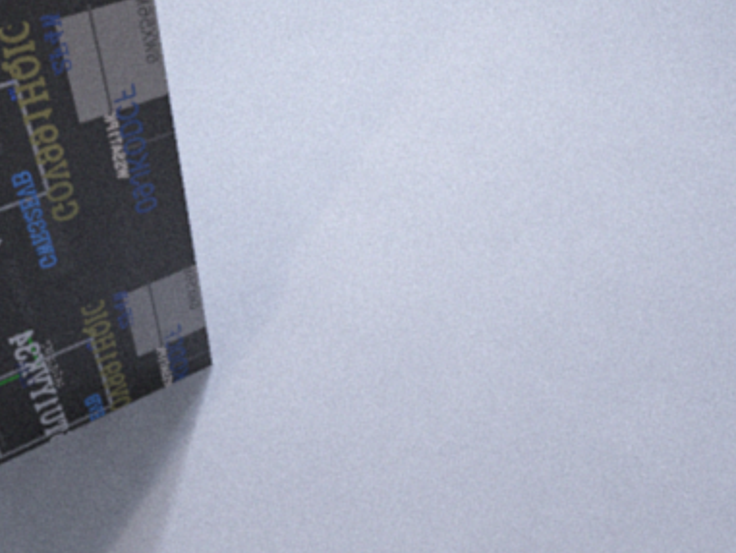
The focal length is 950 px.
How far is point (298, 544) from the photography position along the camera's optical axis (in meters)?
0.51

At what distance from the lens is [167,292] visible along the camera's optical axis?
1.755 ft

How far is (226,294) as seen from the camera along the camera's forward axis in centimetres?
64.1

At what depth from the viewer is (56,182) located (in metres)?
0.45

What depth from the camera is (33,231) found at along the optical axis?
45.9 cm

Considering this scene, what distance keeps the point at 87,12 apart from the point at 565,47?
1.840ft

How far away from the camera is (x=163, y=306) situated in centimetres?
53.9

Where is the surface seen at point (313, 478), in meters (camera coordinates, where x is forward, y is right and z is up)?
(0.537, -0.031, -0.116)

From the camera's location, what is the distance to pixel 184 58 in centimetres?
84.6

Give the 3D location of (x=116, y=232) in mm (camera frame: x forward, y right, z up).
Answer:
(489, -128, 22)

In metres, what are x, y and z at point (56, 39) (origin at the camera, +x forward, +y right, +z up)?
(0.410, -0.130, 0.099)

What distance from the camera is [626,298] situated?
2.120ft

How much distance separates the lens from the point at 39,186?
446 mm
